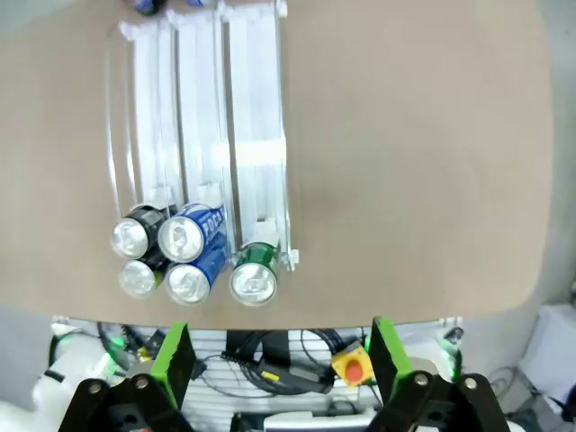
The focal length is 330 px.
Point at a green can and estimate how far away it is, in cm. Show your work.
Location: (255, 274)
Edges: (233, 272), (276, 275)
Apparent size = √((276 - 233)² + (275 - 272)²) = 43 px
Physical size ≈ 4.6 cm
Depth = focal length × physical size / apparent size = 330 × 4.6 / 43 = 35.3 cm
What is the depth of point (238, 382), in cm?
73.7
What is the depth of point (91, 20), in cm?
39.3
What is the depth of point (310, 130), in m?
0.442
